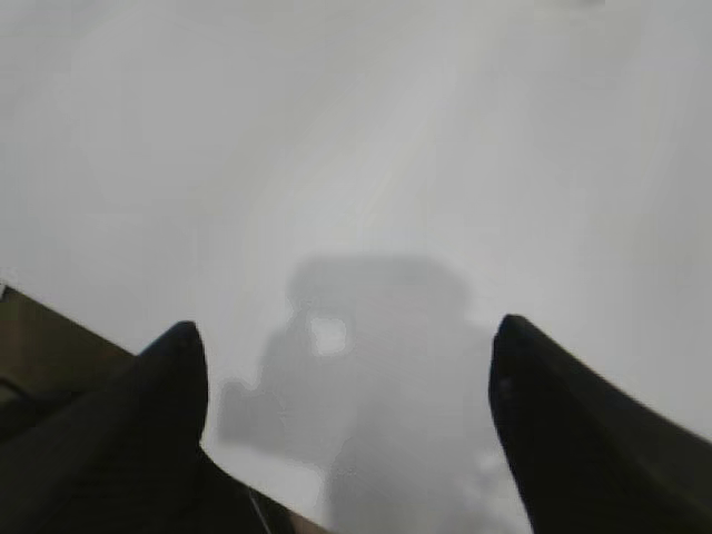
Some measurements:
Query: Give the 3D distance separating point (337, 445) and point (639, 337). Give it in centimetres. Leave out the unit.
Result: 13.4
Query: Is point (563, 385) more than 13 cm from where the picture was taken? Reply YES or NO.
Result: NO.
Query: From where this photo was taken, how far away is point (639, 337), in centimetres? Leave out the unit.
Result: 23.2
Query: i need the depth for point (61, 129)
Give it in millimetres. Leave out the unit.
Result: 248
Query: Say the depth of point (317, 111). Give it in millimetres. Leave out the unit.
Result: 253
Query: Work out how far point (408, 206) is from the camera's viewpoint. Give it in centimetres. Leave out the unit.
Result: 24.3
